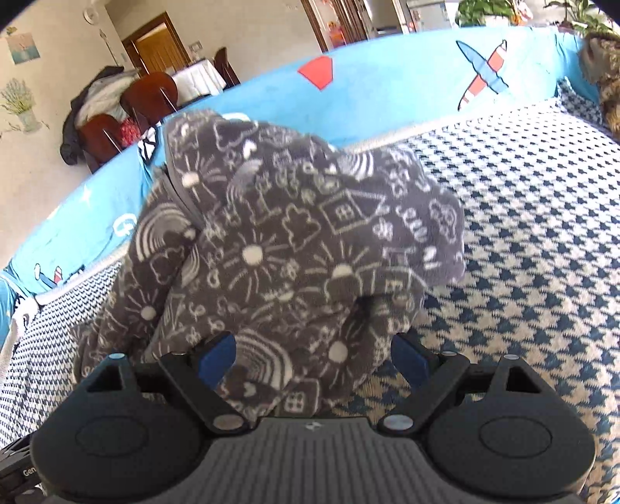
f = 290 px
Q1. Quick one: depth of the point at 200,86, in centimetres? Digits only.
A1. 155.5

Q2. between the point at 155,47 and the point at 359,363 which is further from camera
A2. point at 155,47

Q3. Work out how far the point at 418,147 is from the camera's viewpoint. [centimetres] Digits only.
A3. 38.8

